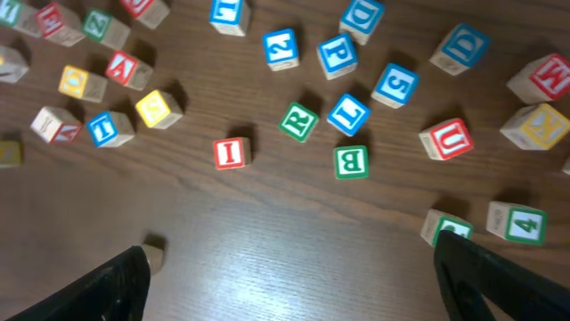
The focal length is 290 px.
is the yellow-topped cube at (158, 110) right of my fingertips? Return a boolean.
False
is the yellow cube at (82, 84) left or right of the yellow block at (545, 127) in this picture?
Left
